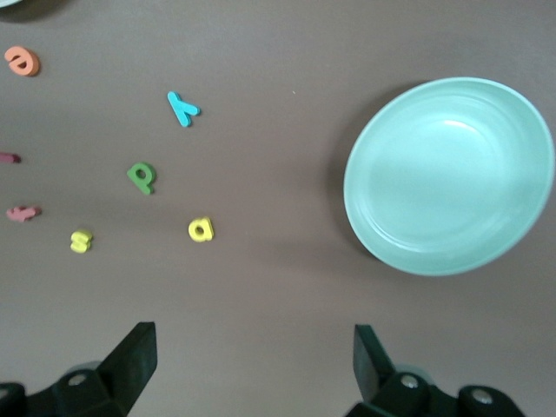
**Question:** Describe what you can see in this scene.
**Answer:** A round turquoise plate sits on the right side of a plain grey surface. Several small, colorful letter-shaped pieces are scattered on the left. Two black gripper fingers reach in from the bottom edge.

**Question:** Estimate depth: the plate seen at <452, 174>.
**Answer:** 343 mm

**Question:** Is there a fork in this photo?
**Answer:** No, there is no fork in view.

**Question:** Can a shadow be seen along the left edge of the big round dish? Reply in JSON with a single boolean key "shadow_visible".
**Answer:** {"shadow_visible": true}

